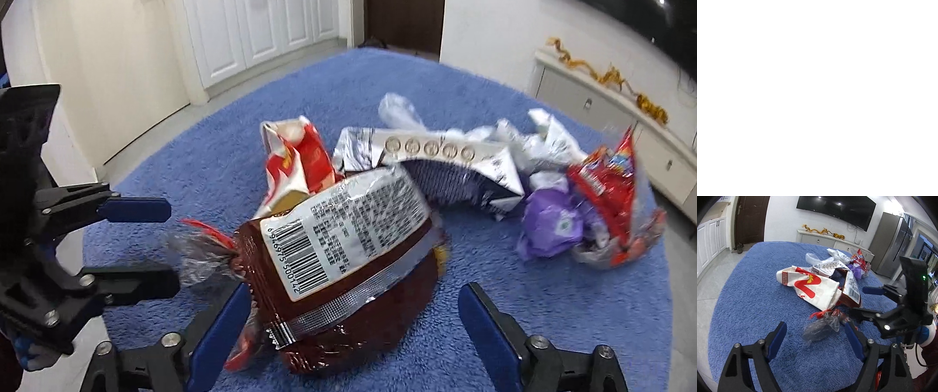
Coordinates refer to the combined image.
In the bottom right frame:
In camera coordinates, pixel (x=747, y=273) has a depth of 19.9 cm.
The Euclidean distance from pixel (x=862, y=261) to the blue rug at (x=746, y=304) measures 39.0 cm.
From the viewpoint of this photo, pixel (x=893, y=297) is 14.6 cm away.
The camera's distance to the blue rug at (x=746, y=304) comes out to 14.3 cm.
Looking through the camera, pixel (x=866, y=352) is about 6.1 cm away.
